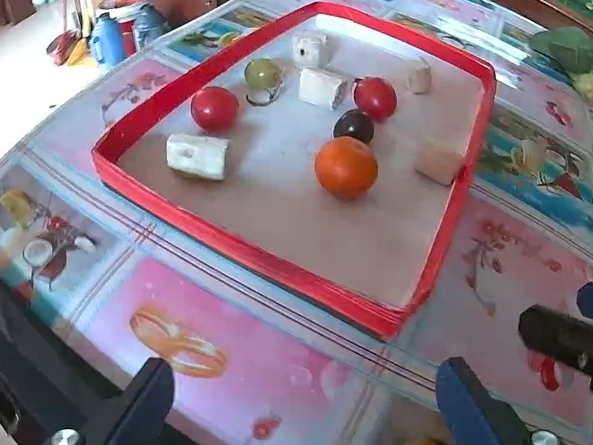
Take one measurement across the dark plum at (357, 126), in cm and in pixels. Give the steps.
Physical size ≈ 2.5 cm
Endpoints: (336, 121), (374, 130)
Size in pixels = √((374 − 336)² + (130 − 121)²) = 39 px
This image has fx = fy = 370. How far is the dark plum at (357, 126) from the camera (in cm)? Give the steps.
Depth = focal length × physical size ÷ size in pixels = 370 × 2.5 ÷ 39 = 23.7 cm
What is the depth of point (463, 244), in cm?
21.0
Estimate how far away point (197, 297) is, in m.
0.177
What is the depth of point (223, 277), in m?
0.184
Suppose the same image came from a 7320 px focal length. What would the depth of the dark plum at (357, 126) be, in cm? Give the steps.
Depth = focal length × physical size ÷ size in pixels = 7320 × 2.5 ÷ 39 = 469.2 cm
